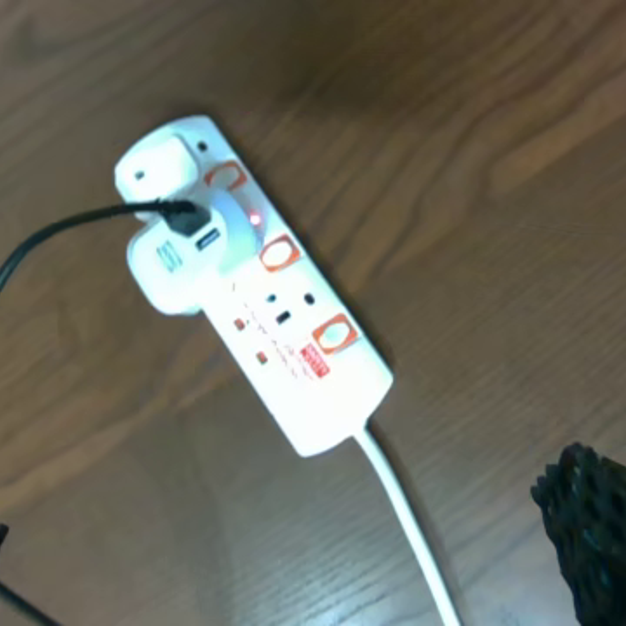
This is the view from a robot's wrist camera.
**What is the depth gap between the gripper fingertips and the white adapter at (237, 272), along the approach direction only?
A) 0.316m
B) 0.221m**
B

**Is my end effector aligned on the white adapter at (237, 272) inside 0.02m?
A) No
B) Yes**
A

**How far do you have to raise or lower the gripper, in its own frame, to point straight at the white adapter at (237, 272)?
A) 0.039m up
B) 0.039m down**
B

